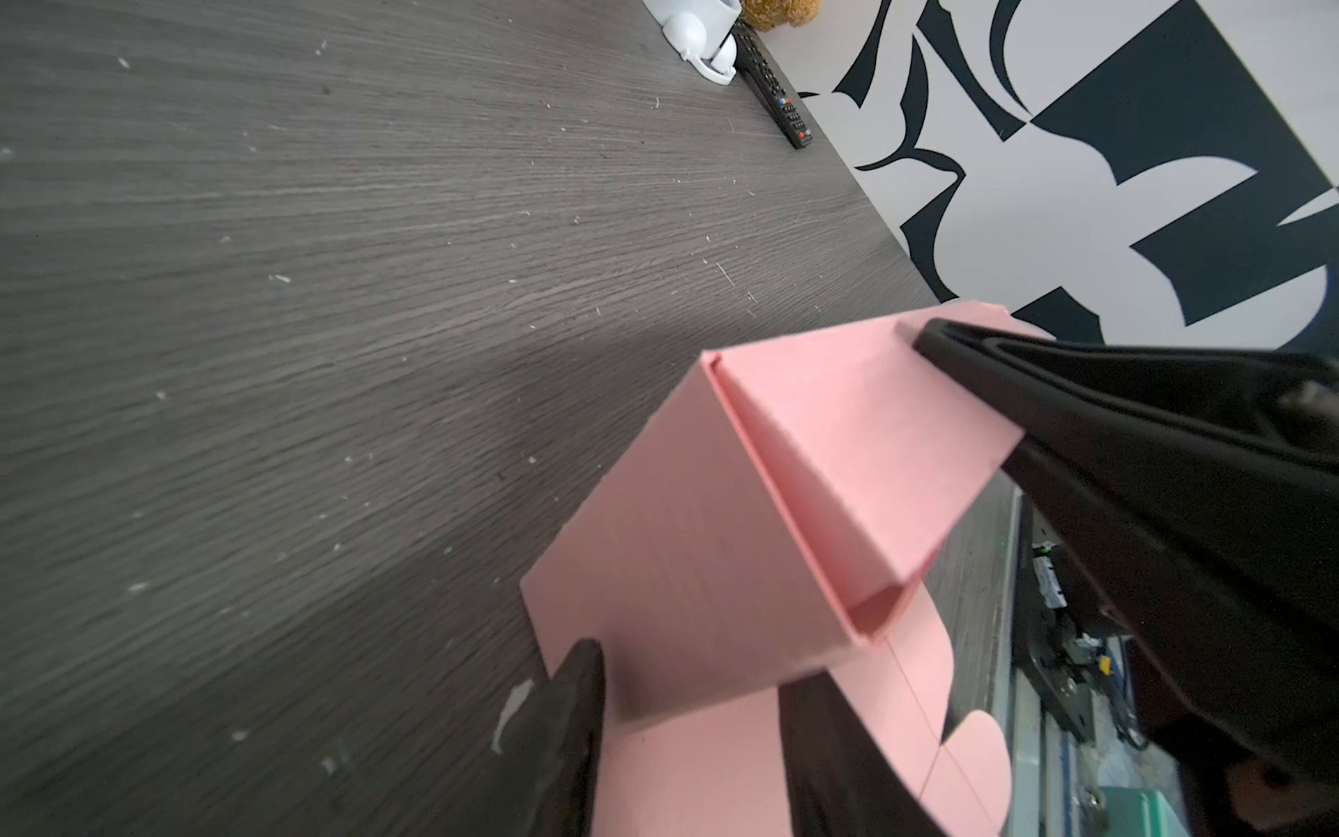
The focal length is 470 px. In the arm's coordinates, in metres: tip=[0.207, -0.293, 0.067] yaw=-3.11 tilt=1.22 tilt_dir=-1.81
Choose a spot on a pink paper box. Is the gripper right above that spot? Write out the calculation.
Pink paper box: at (696, 536)
Where the gripper would land: (682, 667)
Gap right in the image ≈ -0.018 m (as if seen from straight overhead; perspective puts the point's pixel right of the landing spot)
Gap up in the image ≈ 0.013 m
Image right, in the arm's axes = (cos(yaw), sin(yaw)) = (cos(-3.11), sin(-3.11)) = (-1.000, -0.032)
Image up, in the arm's axes = (-sin(yaw), cos(yaw)) = (0.032, -1.000)
Move = gap right × image right + gap up × image up = -0.018 × (-1.000, -0.032) + 0.013 × (0.032, -1.000) = (0.018, -0.012) m
Target = tip + move = (0.207, -0.293) + (0.018, -0.012) = (0.225, -0.305) m
Length of the move = √(0.018² + (-0.012)²) = 0.022 m
Lined up (within 0.02 m)? 0.022 ≥ 0.02, so no
